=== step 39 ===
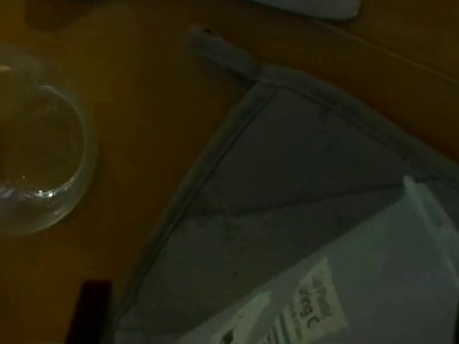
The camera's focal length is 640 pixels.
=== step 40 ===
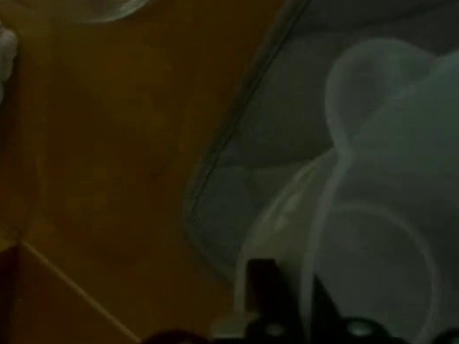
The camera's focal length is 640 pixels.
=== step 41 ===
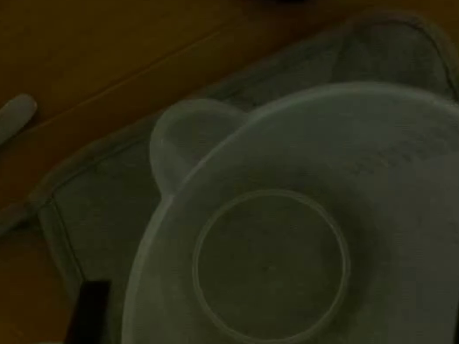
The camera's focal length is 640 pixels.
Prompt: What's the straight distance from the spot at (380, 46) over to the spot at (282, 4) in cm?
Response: 5.1

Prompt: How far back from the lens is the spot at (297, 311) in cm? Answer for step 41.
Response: 29.7

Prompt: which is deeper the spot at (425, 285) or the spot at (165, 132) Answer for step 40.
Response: spot at (165, 132)

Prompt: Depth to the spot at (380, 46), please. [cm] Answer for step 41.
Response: 32.0

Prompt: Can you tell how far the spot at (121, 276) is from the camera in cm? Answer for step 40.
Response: 38.3

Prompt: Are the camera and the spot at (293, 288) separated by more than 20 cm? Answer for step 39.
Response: yes

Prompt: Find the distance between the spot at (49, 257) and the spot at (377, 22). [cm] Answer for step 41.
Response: 19.3

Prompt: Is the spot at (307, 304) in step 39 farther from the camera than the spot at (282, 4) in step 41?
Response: no

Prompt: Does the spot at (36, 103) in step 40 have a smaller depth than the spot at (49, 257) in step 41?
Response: no

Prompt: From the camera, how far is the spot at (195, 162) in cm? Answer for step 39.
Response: 32.1

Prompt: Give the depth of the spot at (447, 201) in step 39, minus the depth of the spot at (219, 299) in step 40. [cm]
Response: -6.4

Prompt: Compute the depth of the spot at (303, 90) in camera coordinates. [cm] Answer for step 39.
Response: 30.6

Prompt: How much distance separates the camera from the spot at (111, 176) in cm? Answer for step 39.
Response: 33.5

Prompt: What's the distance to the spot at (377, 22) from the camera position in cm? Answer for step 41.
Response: 32.0

